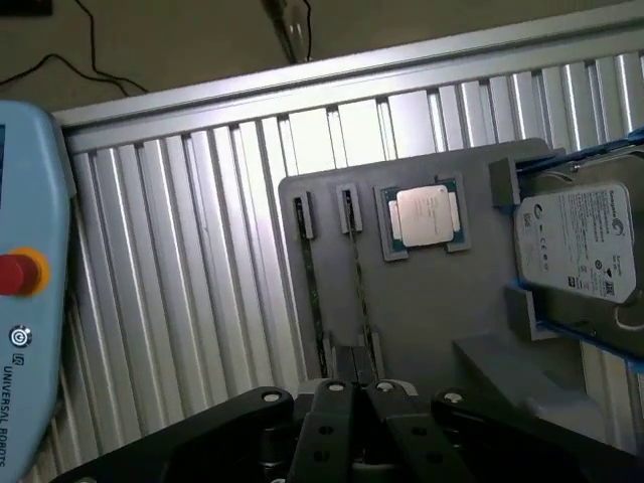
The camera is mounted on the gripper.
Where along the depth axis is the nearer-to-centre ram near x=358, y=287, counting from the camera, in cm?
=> 30.7 cm
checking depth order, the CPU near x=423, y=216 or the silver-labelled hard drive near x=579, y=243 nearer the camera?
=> The silver-labelled hard drive
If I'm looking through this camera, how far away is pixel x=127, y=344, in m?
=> 0.331 m
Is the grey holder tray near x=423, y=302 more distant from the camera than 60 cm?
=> No
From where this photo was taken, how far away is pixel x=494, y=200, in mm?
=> 296 mm
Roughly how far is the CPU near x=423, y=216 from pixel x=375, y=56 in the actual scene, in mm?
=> 132 mm
